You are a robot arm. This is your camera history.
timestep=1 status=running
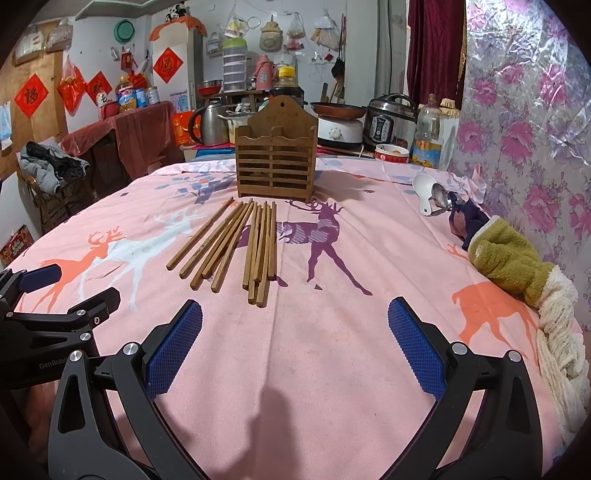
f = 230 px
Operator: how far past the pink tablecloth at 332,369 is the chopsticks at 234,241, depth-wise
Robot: 136 millimetres
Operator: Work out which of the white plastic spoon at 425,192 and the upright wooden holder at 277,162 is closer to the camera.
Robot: The upright wooden holder
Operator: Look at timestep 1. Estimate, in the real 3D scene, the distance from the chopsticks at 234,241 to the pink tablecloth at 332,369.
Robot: 194 millimetres
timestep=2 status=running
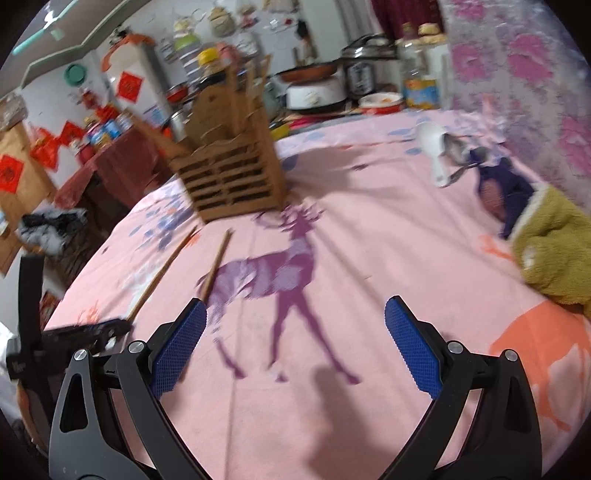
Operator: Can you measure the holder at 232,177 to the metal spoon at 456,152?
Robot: 351 millimetres
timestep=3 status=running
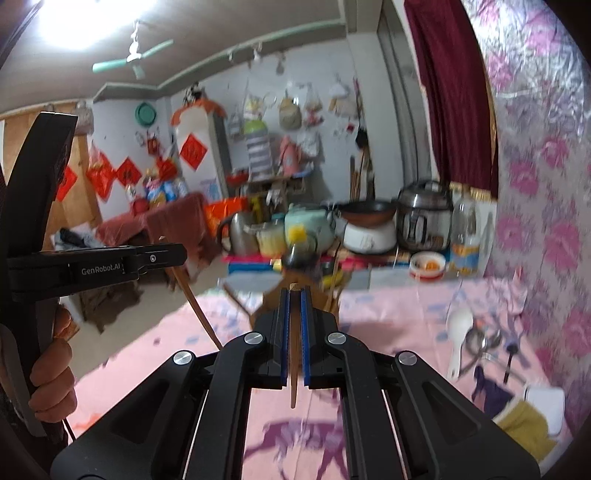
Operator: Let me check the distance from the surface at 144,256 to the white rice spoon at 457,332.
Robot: 539 millimetres
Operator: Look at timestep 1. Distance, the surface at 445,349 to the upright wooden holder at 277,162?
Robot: 379 millimetres
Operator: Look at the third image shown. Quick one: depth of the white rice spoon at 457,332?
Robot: 362 millimetres
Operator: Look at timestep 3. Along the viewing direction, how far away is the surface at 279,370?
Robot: 70 millimetres
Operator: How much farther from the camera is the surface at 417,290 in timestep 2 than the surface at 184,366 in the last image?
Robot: 97 millimetres
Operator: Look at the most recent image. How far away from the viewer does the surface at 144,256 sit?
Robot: 124 millimetres
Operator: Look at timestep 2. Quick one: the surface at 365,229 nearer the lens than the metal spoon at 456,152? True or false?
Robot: True
